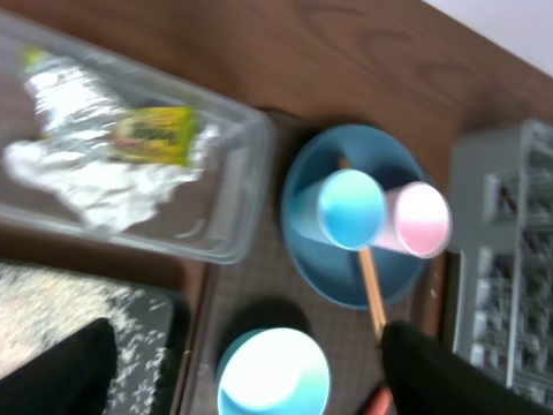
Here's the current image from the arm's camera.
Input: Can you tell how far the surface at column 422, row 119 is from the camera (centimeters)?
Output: Close to 54.0 cm.
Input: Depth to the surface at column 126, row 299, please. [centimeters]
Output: Its depth is about 34.9 cm.
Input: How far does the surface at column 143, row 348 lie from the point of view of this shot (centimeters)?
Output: I'd say 35.4 cm.
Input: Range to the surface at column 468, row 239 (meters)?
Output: 0.511 m, roughly.
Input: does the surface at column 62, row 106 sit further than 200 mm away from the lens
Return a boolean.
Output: True
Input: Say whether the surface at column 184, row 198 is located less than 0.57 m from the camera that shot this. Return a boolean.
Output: True
